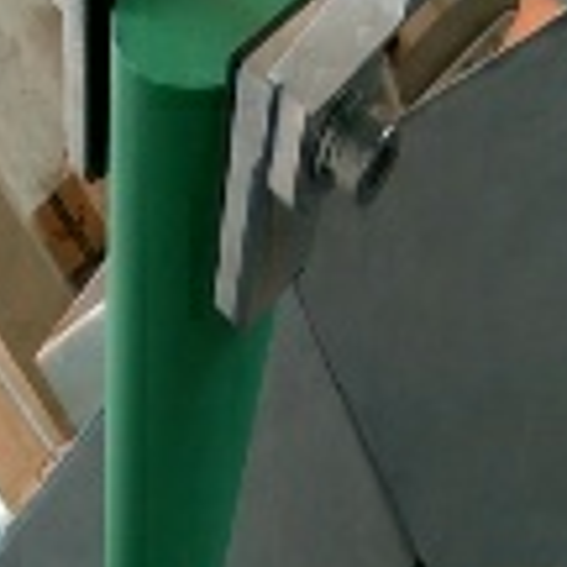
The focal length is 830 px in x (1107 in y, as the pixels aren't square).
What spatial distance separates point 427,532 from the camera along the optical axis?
0.471m

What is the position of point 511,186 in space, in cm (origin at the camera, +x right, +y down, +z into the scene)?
(11.4, -3.6, 44.9)

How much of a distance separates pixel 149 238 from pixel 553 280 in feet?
1.080

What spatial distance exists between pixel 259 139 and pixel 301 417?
427 millimetres

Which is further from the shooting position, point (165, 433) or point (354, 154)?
point (165, 433)

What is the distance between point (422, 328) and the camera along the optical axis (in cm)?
49.0

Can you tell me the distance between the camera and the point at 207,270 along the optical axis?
0.134 metres

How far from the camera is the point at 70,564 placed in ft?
1.521

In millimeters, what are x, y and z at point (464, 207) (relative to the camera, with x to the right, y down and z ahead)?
(95, -30, 472)

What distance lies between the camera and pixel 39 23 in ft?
10.271

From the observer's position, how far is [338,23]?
114 mm

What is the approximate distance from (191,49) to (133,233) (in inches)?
0.98

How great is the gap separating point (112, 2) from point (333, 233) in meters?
0.436

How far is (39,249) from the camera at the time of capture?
9.377 feet

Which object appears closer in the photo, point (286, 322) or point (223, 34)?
point (223, 34)

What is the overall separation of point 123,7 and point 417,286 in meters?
0.385

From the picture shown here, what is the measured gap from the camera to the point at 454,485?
46.0 cm

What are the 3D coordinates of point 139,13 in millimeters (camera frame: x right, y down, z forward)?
(-22, -31, 125)

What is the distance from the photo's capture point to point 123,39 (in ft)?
0.400

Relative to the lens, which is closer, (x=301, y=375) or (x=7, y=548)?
(x=7, y=548)

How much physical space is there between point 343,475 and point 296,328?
97 mm

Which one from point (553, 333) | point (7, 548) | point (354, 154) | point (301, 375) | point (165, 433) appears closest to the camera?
point (354, 154)

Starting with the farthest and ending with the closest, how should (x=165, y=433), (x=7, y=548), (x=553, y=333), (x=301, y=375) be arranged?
1. (x=301, y=375)
2. (x=7, y=548)
3. (x=553, y=333)
4. (x=165, y=433)
